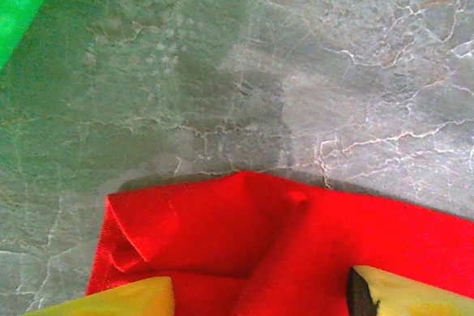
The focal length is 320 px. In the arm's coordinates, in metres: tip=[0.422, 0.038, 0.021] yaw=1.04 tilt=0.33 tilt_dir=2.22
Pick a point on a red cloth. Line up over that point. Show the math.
Red cloth: at (256, 249)
Where the gripper would land: (259, 281)
Error right in the picture ≈ 0.000 m
Error up in the picture ≈ 0.008 m
Picture right, in the arm's axes = (cos(yaw), sin(yaw)) = (cos(1.04), sin(1.04)) = (0.506, 0.862)
Picture up, in the arm's axes = (-sin(yaw), cos(yaw)) = (-0.862, 0.506)
Move = error right × picture right + error up × picture up = 0.000 × (0.506, 0.862) + 0.008 × (-0.862, 0.506) = (-0.007, 0.004) m
Target = tip + move = (0.422, 0.038) + (-0.007, 0.004) = (0.415, 0.042) m
Length of the move = √((-0.007)² + 0.004²) = 0.008 m
Lined up to begin with (within 0.02 m)? 0.008 < 0.02, so yes
